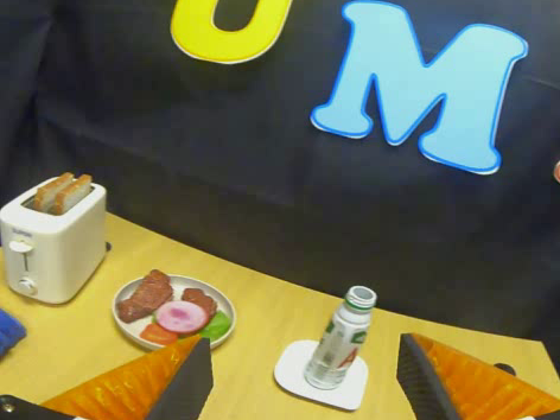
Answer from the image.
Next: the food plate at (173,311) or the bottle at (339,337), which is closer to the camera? bottle
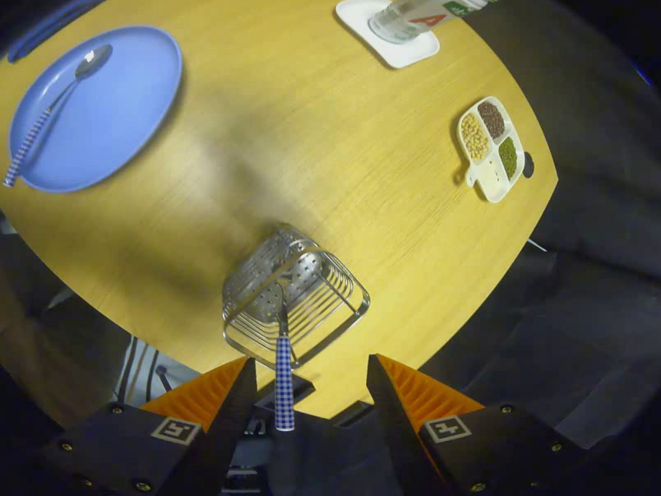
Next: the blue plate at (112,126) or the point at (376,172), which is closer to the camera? blue plate at (112,126)
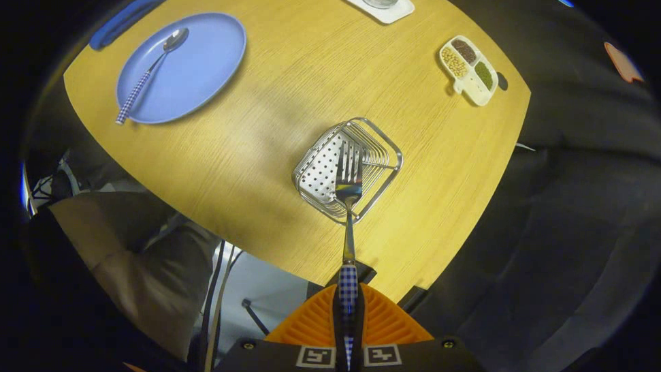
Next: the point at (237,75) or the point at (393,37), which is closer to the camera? point at (237,75)
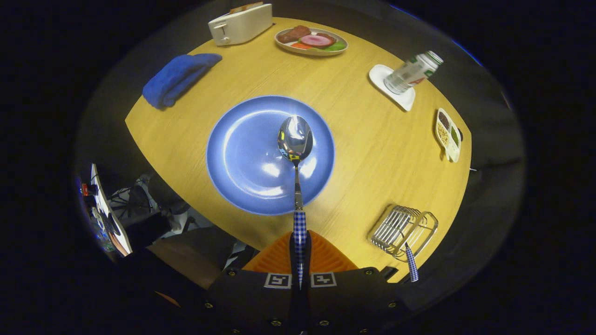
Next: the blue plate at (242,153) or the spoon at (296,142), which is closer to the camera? spoon
